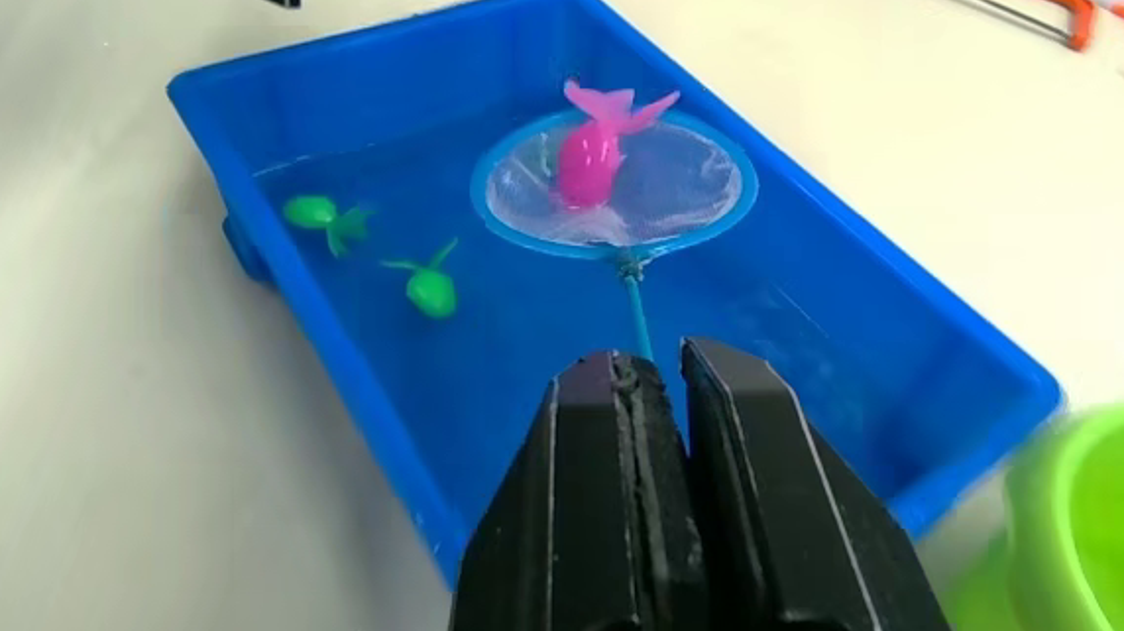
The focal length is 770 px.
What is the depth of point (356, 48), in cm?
31.9
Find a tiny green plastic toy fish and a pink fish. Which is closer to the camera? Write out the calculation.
Tiny green plastic toy fish: pixel (307, 211), depth ≈ 32.1 cm
Pink fish: pixel (592, 160), depth ≈ 21.8 cm
Comparison: 21.8 < 32.1
Closer to the camera: pink fish
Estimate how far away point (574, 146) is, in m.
0.22
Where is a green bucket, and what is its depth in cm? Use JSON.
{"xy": [1097, 618], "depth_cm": 15.6}
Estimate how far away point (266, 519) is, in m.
0.26
